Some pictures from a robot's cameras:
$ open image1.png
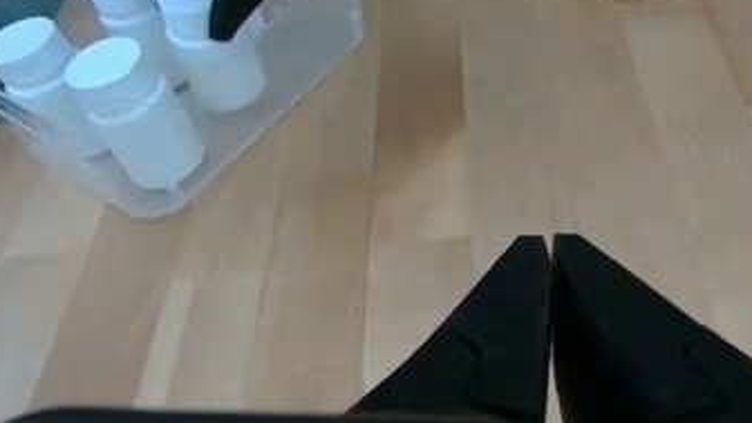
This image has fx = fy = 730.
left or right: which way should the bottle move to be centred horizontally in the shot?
right
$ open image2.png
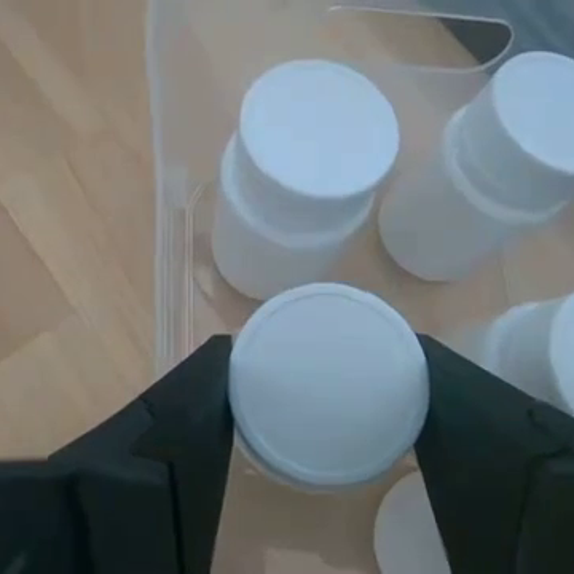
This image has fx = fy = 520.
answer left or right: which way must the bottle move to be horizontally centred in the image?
left
